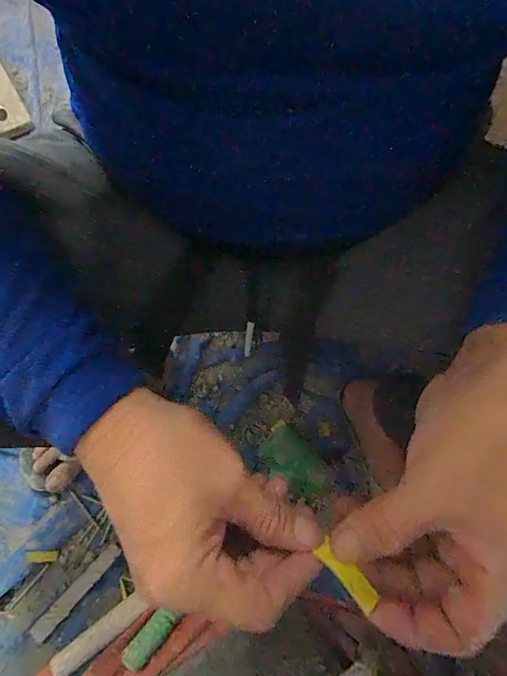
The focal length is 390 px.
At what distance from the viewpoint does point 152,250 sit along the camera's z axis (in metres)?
0.303

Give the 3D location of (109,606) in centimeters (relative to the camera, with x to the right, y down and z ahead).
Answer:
(-19.8, 36.9, 54.0)

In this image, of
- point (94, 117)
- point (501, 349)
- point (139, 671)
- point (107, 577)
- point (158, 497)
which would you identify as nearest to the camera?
point (158, 497)

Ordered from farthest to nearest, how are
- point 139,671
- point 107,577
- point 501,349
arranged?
point 107,577, point 139,671, point 501,349

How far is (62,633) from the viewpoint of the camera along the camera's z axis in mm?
528

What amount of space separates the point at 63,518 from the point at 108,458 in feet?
1.672

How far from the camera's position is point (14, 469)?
1.980ft

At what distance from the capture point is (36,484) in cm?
58.1

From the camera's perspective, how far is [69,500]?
0.590 metres

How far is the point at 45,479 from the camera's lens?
1.912 ft

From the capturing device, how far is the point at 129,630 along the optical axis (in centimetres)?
51.0

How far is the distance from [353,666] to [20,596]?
0.519 m

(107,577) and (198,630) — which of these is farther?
(107,577)

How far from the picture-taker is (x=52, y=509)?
58.7 cm

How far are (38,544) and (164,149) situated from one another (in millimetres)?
575

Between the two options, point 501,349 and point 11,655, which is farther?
point 11,655

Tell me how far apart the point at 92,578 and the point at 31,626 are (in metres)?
0.092

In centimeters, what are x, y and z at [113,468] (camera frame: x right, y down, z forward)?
(-6.2, 5.8, 17.5)

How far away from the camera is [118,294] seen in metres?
0.297

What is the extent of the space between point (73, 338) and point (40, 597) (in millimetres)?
479

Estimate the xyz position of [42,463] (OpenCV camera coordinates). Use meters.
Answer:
(-0.315, 0.188, 0.587)

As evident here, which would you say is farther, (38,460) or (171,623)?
(38,460)

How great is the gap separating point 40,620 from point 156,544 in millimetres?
539
